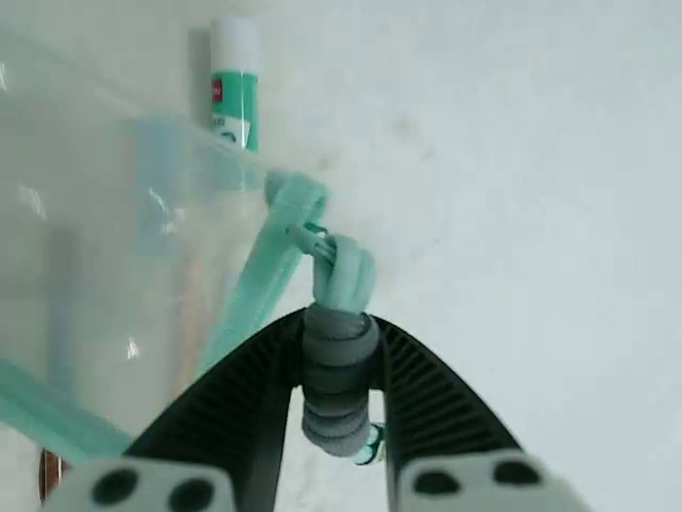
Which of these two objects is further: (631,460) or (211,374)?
(631,460)

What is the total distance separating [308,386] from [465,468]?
5.2 cm

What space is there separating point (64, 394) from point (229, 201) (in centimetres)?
12.2

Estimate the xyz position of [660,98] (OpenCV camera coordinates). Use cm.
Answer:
(18.1, -9.2, 28.2)

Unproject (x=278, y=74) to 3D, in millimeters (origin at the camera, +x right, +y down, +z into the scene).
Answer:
(-35, -87, 231)

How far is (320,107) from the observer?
0.783 feet

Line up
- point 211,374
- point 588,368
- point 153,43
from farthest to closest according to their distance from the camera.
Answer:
point 588,368 → point 153,43 → point 211,374

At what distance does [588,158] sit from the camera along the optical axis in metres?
0.28

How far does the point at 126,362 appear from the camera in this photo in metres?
0.24

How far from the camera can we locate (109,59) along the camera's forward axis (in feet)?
0.70

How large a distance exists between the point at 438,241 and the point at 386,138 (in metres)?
0.06

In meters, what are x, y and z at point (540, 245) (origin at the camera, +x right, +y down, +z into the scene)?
(0.111, -0.006, 0.281)

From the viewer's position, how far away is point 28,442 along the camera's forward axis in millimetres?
231

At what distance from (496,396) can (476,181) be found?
0.420 ft

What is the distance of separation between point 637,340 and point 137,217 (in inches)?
11.96

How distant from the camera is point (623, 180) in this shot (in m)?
0.29

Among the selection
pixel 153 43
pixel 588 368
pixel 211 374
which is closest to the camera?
pixel 211 374

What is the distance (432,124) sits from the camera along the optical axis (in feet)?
0.83

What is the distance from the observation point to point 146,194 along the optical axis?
227mm

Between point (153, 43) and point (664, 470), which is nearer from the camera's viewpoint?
point (153, 43)

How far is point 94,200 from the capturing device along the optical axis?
0.727 feet

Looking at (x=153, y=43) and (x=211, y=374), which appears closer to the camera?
(x=211, y=374)

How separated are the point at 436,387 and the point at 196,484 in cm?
5.1
